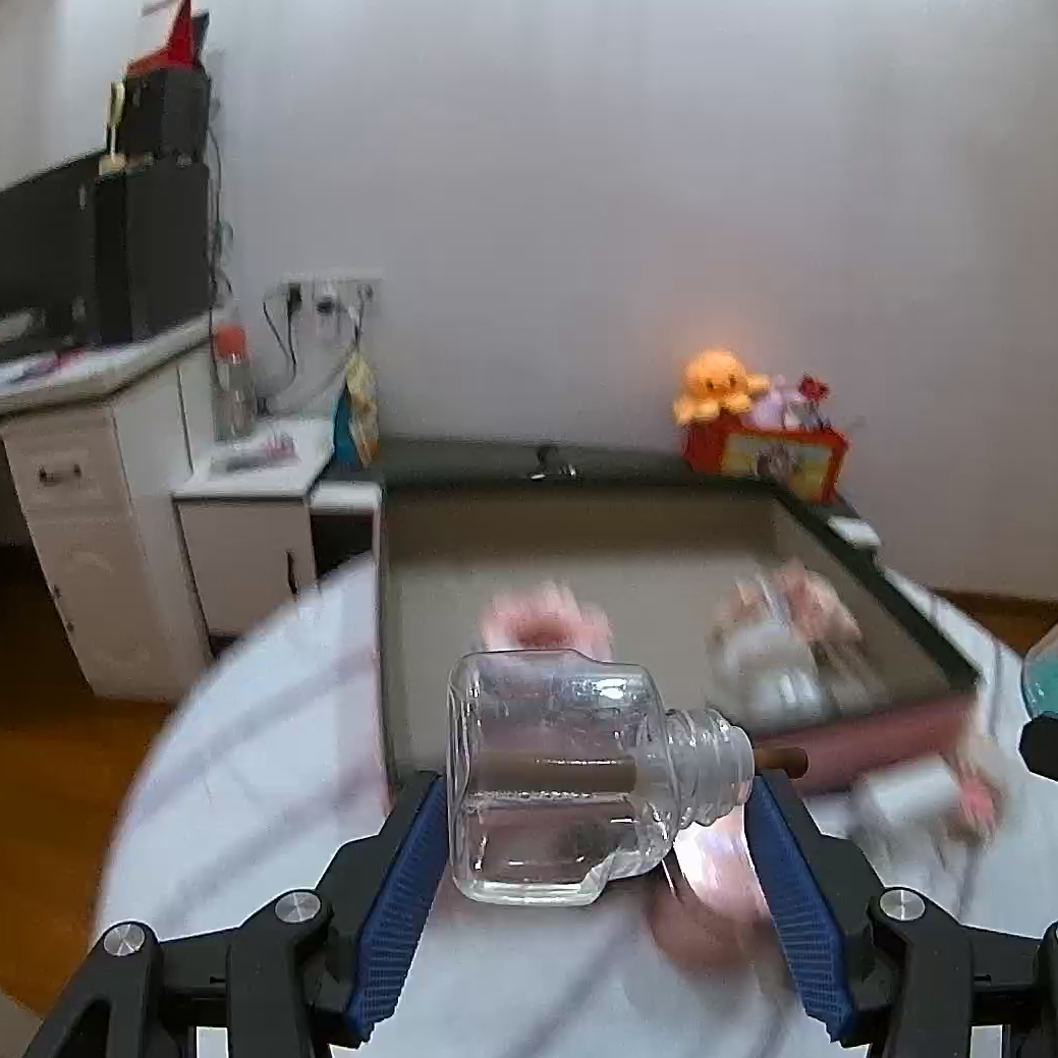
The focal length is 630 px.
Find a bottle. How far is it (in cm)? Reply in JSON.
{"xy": [576, 780], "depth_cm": 11.4}
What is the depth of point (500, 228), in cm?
114.9
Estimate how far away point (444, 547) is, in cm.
39.2
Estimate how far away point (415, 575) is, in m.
0.377
